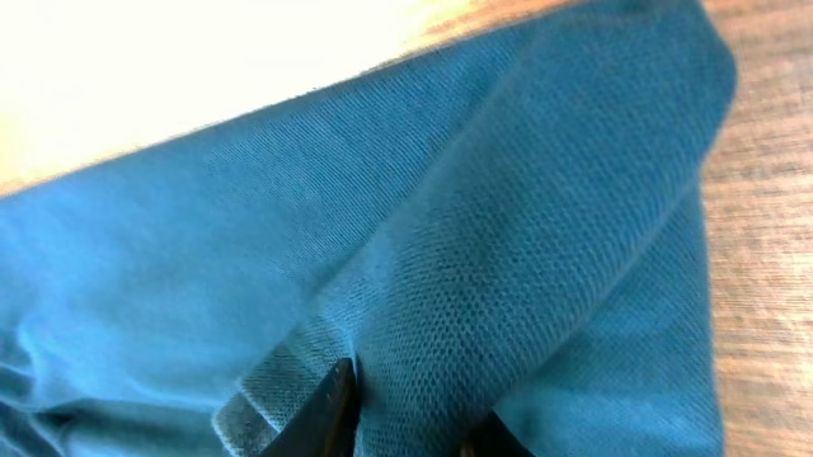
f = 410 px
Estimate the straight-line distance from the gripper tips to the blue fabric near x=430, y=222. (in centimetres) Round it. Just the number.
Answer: 4
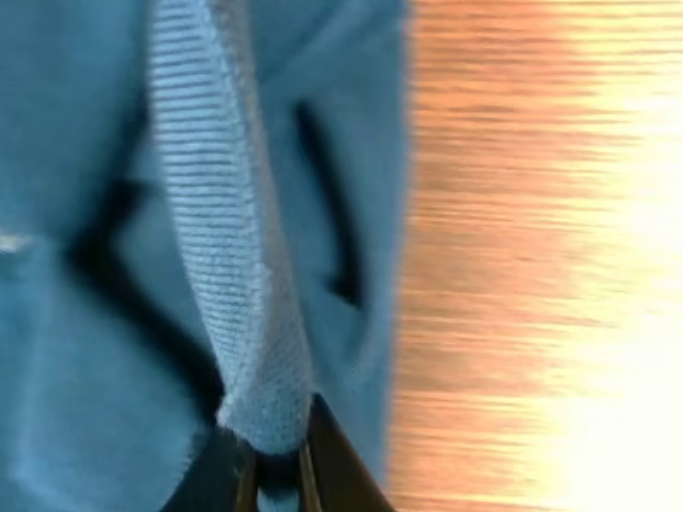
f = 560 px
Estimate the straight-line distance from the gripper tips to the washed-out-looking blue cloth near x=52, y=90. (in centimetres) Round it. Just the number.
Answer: 12
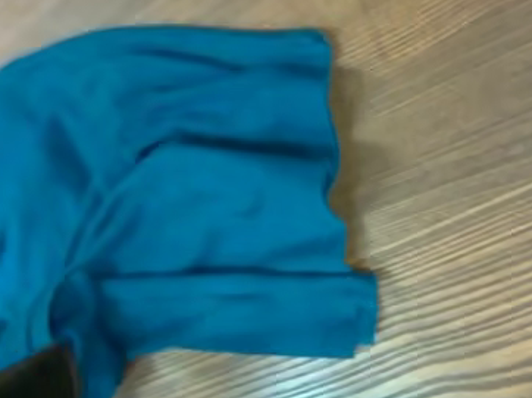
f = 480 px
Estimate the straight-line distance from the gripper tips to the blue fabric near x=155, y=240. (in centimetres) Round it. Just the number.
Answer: 35
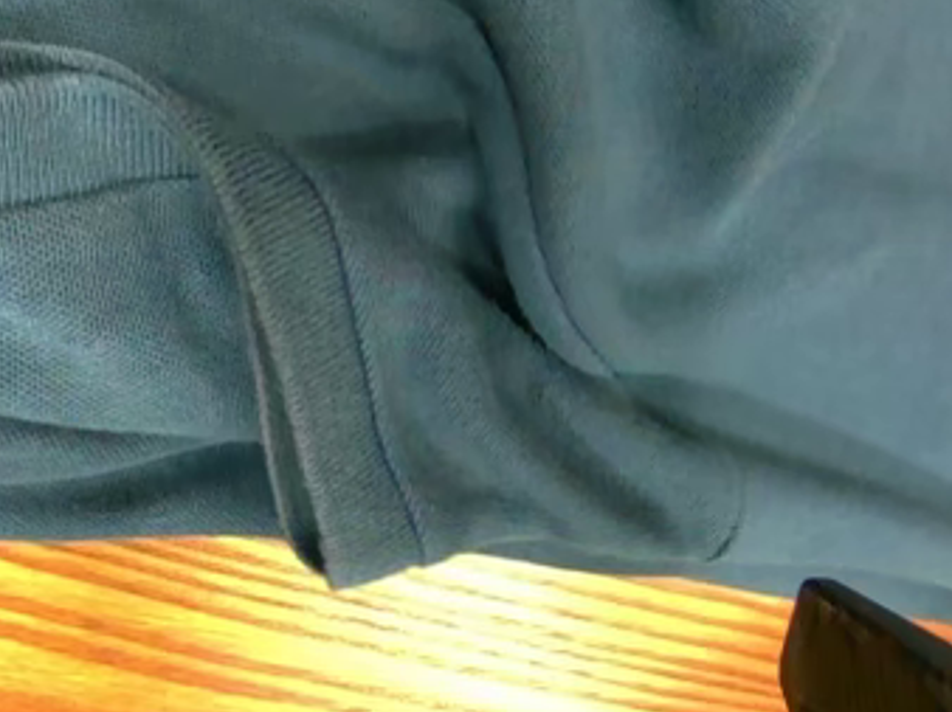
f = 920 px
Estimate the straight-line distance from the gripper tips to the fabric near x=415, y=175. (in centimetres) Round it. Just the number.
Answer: 10
